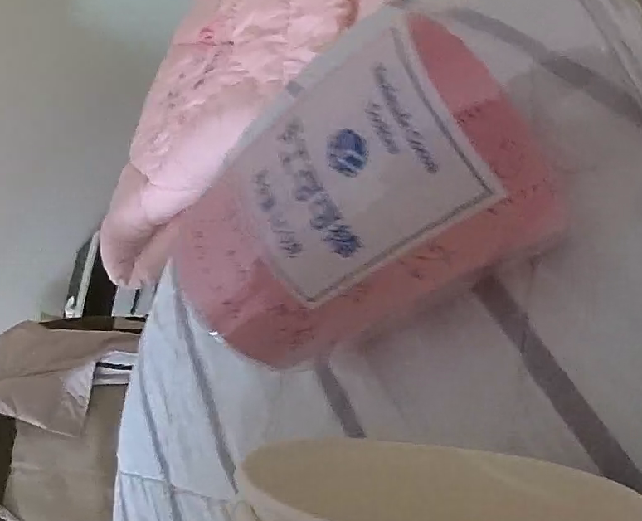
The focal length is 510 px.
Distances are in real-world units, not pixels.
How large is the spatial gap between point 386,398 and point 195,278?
0.065 m

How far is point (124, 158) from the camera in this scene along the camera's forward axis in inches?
99.02

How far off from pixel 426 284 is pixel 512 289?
0.029m

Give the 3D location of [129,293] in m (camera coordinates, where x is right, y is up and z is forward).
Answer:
(-0.764, -0.090, 1.950)

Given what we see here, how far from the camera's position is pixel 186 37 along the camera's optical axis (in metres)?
1.269

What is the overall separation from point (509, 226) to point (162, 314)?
242 mm

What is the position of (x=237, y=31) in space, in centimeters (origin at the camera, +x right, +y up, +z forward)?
(-18.1, 45.7, 93.8)

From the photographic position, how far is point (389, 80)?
0.093 m

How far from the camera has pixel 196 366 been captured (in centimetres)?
24.4

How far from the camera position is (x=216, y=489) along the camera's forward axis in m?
0.202

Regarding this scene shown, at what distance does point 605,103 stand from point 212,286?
0.381 ft

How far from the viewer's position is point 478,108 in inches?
3.41

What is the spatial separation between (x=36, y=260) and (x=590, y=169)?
2613 millimetres

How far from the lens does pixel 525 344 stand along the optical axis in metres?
0.118

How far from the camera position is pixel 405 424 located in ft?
0.451

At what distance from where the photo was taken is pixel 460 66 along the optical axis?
0.089 m

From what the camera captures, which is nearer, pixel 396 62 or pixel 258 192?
pixel 396 62

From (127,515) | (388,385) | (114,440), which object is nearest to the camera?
(388,385)

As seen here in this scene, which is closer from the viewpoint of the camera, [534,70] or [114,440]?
[534,70]

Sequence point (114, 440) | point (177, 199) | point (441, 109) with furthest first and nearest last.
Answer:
point (177, 199), point (114, 440), point (441, 109)

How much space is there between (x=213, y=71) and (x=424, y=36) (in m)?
0.919

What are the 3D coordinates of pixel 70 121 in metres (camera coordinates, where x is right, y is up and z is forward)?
(-1.279, 0.769, 2.327)

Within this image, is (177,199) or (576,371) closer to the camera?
(576,371)
